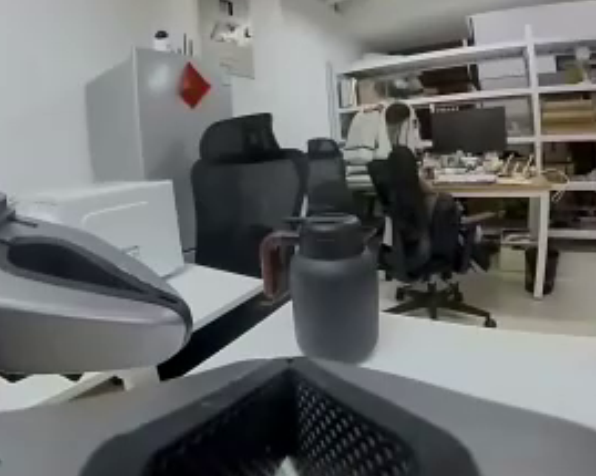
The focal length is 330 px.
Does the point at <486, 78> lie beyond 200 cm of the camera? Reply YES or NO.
YES
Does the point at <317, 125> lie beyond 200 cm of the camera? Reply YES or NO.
YES
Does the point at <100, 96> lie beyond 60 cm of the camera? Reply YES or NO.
YES
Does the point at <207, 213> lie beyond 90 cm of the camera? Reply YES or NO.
YES
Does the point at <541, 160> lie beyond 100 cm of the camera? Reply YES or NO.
YES
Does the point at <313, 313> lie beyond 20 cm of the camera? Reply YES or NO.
YES
